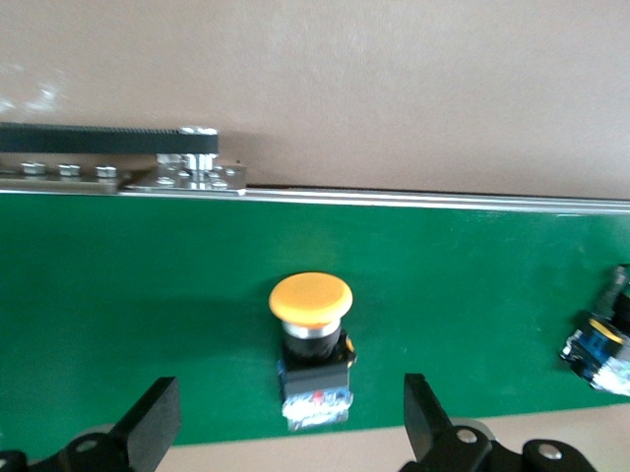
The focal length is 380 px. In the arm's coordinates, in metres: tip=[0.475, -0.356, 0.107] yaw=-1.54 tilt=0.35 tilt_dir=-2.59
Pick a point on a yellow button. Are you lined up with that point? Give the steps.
Yellow button: pixel (309, 299)
Going straight down, the gripper lands at: (287, 347)
Gap right in the image ~ 0.012 m
Gap up in the image ~ 0.025 m
Image right, in the arm's axes = (cos(yaw), sin(yaw)) = (cos(-1.54), sin(-1.54)) = (0.031, -1.000)
Image up, in the arm's axes = (-sin(yaw), cos(yaw)) = (1.000, 0.031)
Move = gap right * image right + gap up * image up = 0.012 * (0.031, -1.000) + 0.025 * (1.000, 0.031) = (0.025, -0.011) m
Target = tip + move = (0.475, -0.356) + (0.025, -0.011) = (0.500, -0.367) m
Distance to move = sqrt(0.025**2 + (-0.011)**2) = 0.027 m
Lined up (within 0.02 m)? 0.027 >= 0.02, so no
